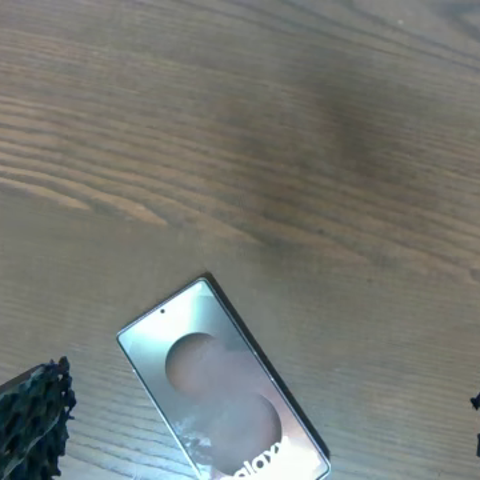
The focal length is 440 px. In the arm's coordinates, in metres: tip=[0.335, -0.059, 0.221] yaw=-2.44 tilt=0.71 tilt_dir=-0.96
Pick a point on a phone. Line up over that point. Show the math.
Phone: pixel (244, 434)
Where the gripper would land: (258, 365)
Error right in the image ≈ -0.009 m
Error up in the image ≈ -0.046 m
Image right, in the arm's axes = (cos(yaw), sin(yaw)) = (cos(-2.44), sin(-2.44)) = (-0.764, -0.645)
Image up, in the arm's axes = (-sin(yaw), cos(yaw)) = (0.645, -0.764)
Move = error right × image right + error up × image up = -0.009 × (-0.764, -0.645) + (-0.046) × (0.645, -0.764) = (-0.023, 0.041) m
Goal = tip + move = (0.335, -0.059) + (-0.023, 0.041) = (0.312, -0.018) m
Distance to move = √((-0.023)² + 0.041²) = 0.047 m
Already lined up (within 0.02 m)? 0.047 ≥ 0.02, so no
